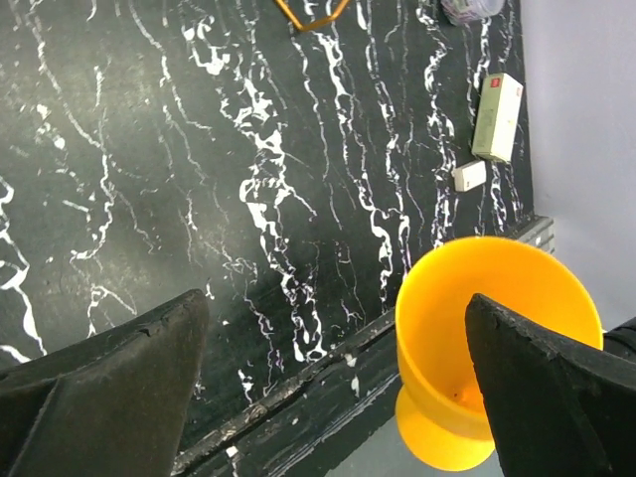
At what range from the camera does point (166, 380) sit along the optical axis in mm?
114

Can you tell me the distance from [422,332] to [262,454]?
0.32 m

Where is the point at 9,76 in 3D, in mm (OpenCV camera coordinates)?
(-197, -104, 285)

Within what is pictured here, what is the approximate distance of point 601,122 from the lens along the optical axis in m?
0.65

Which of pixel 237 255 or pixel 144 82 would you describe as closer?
pixel 144 82

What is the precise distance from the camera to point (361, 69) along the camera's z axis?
1.518 feet

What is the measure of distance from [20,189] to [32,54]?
8.9 centimetres

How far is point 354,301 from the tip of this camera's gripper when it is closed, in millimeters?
358

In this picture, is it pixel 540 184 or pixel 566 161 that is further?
pixel 540 184

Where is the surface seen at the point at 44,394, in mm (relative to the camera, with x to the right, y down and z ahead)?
(-42, 24, 68)

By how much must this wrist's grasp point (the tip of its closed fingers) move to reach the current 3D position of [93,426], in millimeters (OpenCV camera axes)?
(-48, 16, -67)

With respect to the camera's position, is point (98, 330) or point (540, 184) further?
point (540, 184)

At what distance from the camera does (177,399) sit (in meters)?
0.12

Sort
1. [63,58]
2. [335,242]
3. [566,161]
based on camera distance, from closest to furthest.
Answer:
[63,58] < [335,242] < [566,161]

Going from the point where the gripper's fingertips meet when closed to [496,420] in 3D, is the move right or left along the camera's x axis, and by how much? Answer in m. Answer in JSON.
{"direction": "right", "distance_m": 0.043}

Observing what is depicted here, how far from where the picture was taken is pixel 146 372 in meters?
0.10

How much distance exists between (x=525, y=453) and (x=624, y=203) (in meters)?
0.74

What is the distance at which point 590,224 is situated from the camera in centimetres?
72.3

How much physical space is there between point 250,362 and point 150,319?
334 mm

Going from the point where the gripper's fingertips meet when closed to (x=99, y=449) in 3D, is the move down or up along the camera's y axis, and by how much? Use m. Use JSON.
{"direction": "down", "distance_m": 0.021}

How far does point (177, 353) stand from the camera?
0.399 ft

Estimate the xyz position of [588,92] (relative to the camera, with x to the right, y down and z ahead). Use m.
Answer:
(0.426, -0.229, 0.648)

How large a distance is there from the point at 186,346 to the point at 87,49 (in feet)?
0.90

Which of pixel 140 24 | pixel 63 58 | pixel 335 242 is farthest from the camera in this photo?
pixel 335 242

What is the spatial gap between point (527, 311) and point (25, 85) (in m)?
0.34

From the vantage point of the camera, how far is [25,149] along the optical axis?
29.5 centimetres

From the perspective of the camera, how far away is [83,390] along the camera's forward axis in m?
0.08
